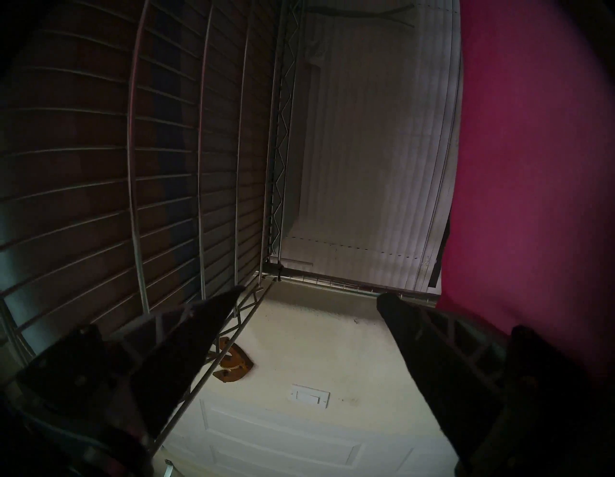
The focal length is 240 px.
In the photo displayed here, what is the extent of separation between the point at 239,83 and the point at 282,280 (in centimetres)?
33.1

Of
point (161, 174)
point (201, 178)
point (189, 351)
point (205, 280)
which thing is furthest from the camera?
point (205, 280)

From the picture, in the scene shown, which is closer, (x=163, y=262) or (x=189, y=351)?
(x=189, y=351)

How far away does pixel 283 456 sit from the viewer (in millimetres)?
814

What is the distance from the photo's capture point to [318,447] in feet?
2.462

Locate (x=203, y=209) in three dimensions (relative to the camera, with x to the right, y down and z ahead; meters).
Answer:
(-0.101, -0.027, 0.224)

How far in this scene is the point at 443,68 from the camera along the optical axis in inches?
17.09

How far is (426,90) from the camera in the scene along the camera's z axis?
1.499 ft

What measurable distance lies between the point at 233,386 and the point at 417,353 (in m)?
0.791

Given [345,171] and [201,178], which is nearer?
[201,178]

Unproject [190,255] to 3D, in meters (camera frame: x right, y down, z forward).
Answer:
(-0.109, 0.018, 0.215)

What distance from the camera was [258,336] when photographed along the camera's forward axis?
60.9cm

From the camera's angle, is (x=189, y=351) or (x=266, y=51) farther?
(x=266, y=51)

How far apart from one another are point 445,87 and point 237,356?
83.6 cm

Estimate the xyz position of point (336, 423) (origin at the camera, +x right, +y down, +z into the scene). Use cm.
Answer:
(9.4, 57.6, 65.3)

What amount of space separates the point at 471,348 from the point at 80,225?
0.183m

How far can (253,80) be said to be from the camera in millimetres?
275

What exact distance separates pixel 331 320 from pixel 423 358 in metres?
0.507

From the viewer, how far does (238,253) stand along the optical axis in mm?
320

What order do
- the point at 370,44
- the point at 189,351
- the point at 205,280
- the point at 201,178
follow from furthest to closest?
the point at 370,44, the point at 205,280, the point at 201,178, the point at 189,351

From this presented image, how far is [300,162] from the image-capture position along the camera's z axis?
0.548 m

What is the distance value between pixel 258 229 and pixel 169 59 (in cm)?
26.7

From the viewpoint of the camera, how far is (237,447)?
861 mm
